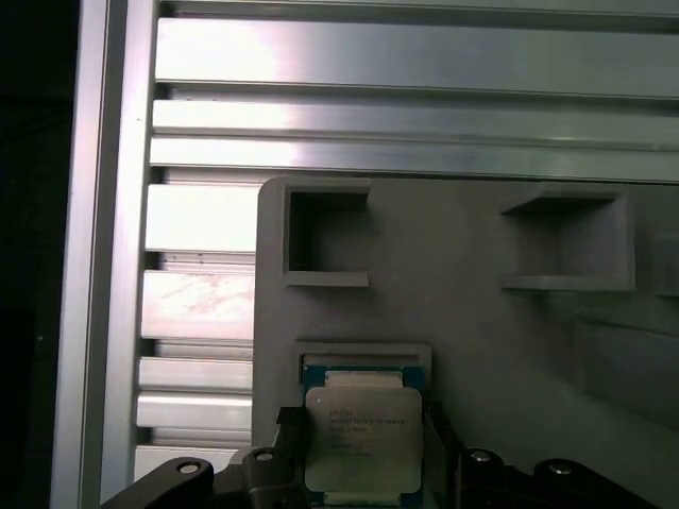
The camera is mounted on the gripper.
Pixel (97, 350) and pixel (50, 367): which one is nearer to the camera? Pixel (97, 350).
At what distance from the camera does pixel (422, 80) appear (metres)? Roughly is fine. 0.20 metres.
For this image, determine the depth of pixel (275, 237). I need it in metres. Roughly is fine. 0.19 metres.
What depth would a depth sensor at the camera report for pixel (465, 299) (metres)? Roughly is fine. 0.19 metres.
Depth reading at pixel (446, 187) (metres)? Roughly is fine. 0.19 metres.
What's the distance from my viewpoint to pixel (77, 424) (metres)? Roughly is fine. 0.19 metres.
